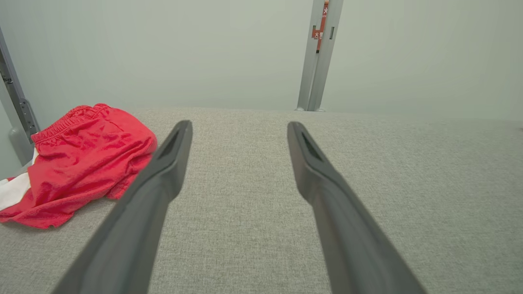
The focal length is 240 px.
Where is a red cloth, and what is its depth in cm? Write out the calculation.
Position in the image: (96, 146)
Opposite edges: (29, 225), (121, 110)
Span in pixels = sqrt((121 - 29)**2 + (225 - 110)**2) = 147 px
Physical span ~ 19.6 cm
Depth = focal length * physical span / span in pixels = 240 * 19.6 / 147 = 32.0 cm
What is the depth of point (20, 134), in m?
0.646
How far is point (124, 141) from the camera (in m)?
0.303
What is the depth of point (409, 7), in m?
0.638
